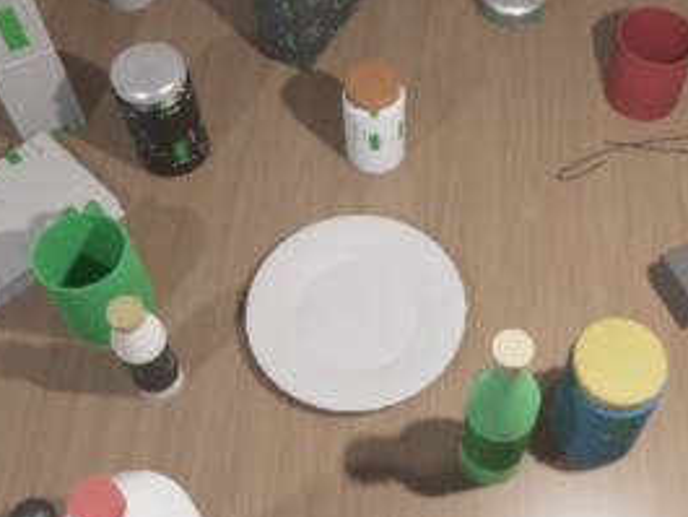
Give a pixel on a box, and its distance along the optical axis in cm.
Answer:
(14, 48), 100.9 cm

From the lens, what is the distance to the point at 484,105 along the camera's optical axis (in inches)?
44.28

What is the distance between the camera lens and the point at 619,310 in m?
0.981

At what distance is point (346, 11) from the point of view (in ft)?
3.897

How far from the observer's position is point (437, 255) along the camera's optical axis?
100.6cm

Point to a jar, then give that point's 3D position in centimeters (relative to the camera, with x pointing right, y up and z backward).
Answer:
(159, 110), at (-18.0, 14.9, -99.1)

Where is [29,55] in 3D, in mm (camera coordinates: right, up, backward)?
(-315, 208, -1026)

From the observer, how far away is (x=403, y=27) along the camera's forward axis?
1.193 m

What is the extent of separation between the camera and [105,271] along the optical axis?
3.399 feet

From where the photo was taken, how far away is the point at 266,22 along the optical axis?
112.0 centimetres

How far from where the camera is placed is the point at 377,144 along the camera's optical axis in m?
1.031
